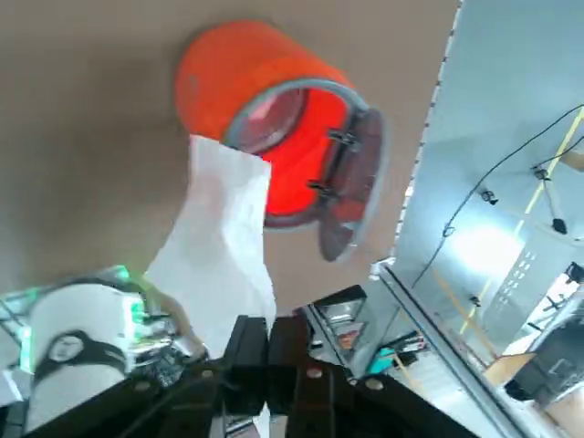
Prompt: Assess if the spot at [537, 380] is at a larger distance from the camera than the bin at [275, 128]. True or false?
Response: true

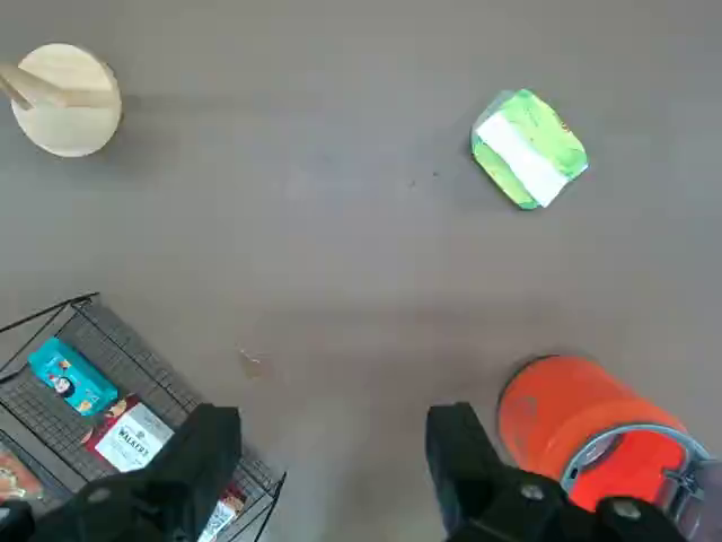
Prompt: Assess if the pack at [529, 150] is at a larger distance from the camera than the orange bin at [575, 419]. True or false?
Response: true

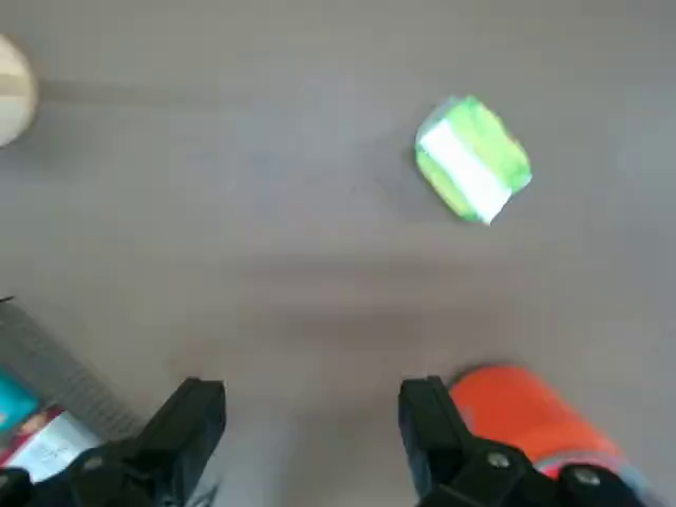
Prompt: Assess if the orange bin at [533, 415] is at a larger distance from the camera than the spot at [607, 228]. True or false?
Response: false

